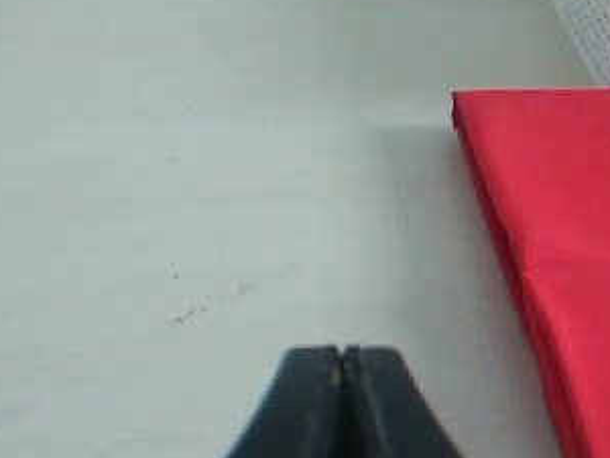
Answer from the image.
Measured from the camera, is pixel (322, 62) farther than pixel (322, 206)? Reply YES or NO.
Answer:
YES
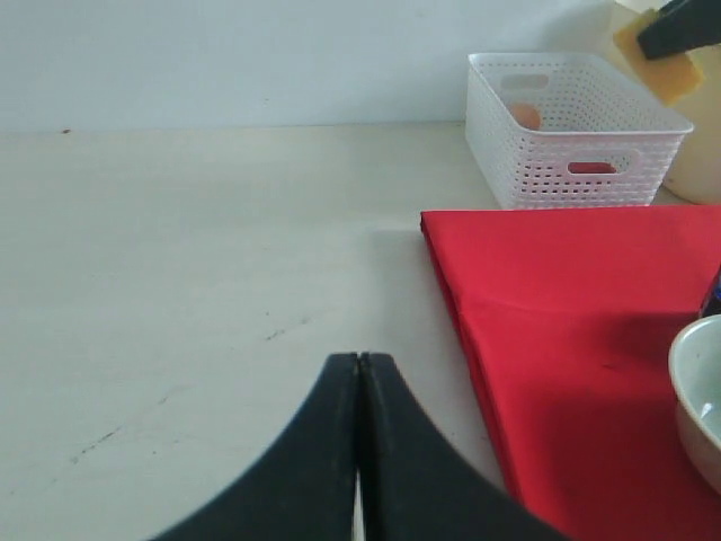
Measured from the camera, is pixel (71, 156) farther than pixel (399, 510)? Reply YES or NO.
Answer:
YES
